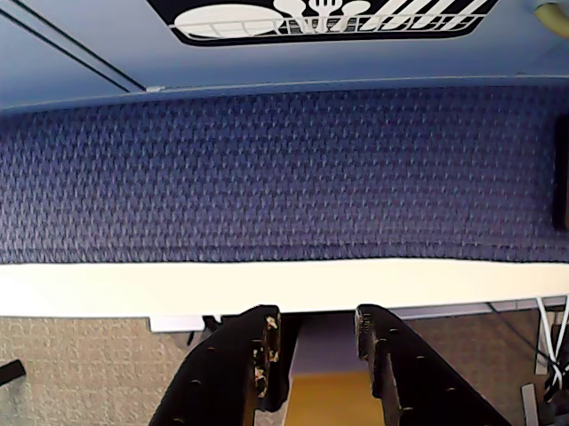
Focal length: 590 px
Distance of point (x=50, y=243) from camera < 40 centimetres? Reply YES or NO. YES.
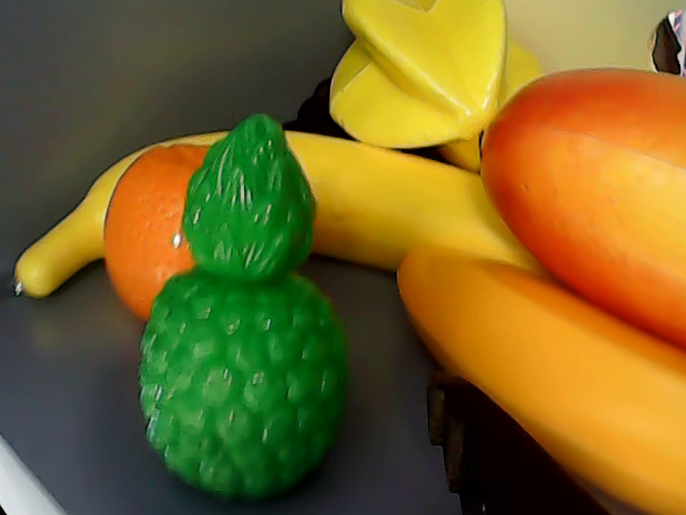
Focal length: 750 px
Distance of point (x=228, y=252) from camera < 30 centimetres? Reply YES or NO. YES.
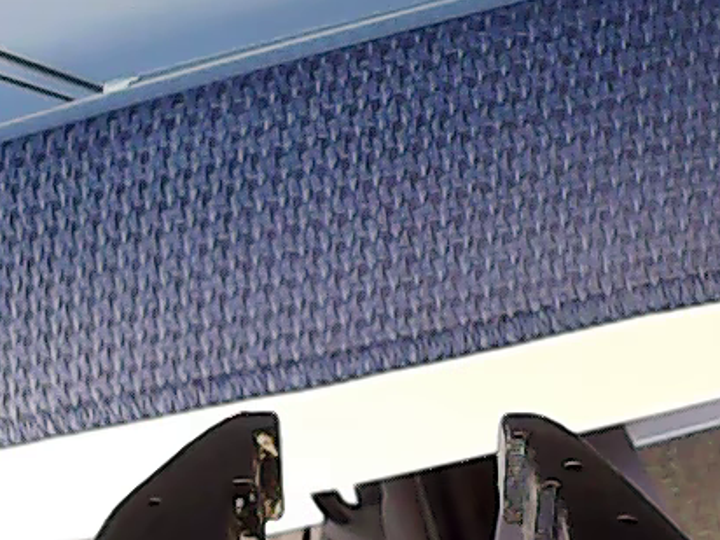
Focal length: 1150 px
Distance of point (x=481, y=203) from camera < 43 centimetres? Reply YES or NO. YES.
